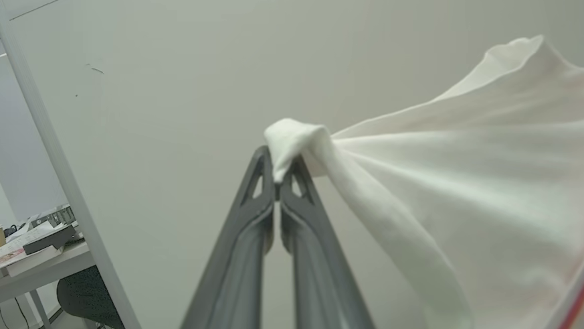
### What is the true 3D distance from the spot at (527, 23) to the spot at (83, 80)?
approx 84 centimetres

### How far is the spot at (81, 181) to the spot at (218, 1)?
About 42 centimetres apart.

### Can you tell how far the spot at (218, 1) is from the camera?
The camera is 55 centimetres from the spot at (218, 1).

